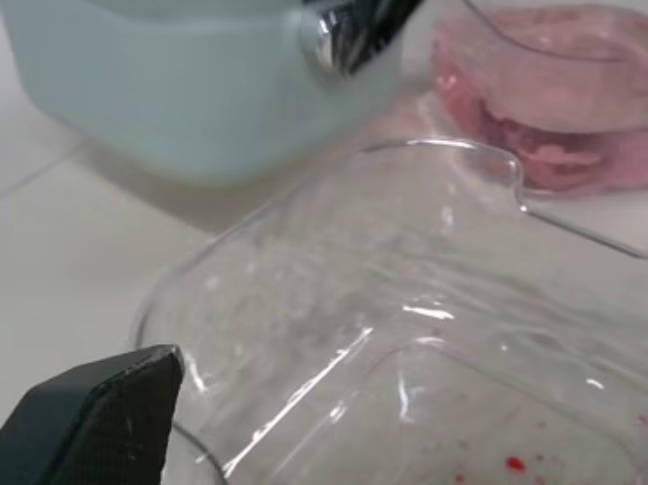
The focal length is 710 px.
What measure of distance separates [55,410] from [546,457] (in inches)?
7.89

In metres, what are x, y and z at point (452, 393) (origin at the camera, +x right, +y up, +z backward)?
(0.047, -0.056, -0.257)

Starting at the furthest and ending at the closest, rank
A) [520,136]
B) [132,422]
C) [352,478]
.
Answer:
[520,136] > [352,478] > [132,422]

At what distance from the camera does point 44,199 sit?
1.152ft

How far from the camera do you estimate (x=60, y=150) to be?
1.269 feet

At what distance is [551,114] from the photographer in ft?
1.069

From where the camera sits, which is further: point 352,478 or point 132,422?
point 352,478

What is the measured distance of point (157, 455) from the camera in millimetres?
89

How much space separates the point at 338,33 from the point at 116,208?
0.477 feet

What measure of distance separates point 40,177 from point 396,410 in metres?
0.224

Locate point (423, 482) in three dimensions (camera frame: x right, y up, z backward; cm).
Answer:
(3.3, -7.9, -22.7)

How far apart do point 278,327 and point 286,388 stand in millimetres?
25

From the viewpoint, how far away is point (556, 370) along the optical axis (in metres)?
0.263

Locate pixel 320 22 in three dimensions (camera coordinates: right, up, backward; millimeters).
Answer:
(-1, 77, -258)

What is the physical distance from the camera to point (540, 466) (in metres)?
0.232

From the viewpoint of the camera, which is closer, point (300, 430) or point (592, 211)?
point (300, 430)

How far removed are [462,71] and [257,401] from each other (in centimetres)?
21.3

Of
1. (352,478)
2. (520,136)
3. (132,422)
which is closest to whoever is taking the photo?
(132,422)

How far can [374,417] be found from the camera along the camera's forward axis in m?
0.249

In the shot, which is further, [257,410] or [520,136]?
[520,136]

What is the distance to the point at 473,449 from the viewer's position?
238 mm

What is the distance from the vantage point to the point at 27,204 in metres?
0.349

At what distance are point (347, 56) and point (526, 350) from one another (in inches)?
5.15
